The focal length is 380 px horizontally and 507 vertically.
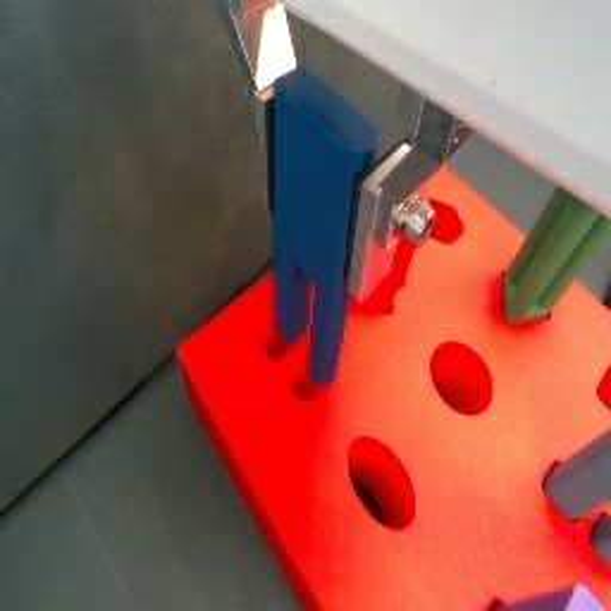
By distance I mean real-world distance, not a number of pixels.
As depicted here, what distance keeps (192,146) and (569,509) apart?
0.864ft

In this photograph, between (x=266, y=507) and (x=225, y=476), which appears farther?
(x=225, y=476)

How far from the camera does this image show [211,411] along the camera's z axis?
0.621ft

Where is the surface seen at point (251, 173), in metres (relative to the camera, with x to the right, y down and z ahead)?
(-0.035, -0.076, 0.279)

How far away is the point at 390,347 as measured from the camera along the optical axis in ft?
0.705

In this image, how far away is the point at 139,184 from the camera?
232mm

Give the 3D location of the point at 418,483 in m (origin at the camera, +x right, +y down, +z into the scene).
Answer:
(0.059, 0.064, 0.181)

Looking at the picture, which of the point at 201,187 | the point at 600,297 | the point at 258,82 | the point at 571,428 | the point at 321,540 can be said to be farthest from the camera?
the point at 600,297

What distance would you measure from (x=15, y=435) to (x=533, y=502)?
27.0 cm

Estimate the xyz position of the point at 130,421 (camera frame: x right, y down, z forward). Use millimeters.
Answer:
(-106, 54, 235)

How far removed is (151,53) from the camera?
232mm

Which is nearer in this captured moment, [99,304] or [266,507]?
[266,507]

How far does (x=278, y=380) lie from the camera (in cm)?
19.9

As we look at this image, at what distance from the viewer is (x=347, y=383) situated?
7.97 inches

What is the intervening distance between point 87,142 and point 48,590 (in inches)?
7.20

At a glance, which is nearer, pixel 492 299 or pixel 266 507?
pixel 266 507

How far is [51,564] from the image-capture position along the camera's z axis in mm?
197

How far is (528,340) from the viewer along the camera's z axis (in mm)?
226

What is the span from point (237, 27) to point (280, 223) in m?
0.054

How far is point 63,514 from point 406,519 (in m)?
0.187

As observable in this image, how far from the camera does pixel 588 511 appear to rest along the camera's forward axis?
6.68 inches

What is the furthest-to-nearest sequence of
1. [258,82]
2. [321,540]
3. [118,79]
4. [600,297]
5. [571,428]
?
1. [600,297]
2. [118,79]
3. [571,428]
4. [321,540]
5. [258,82]

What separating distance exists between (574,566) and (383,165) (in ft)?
0.550
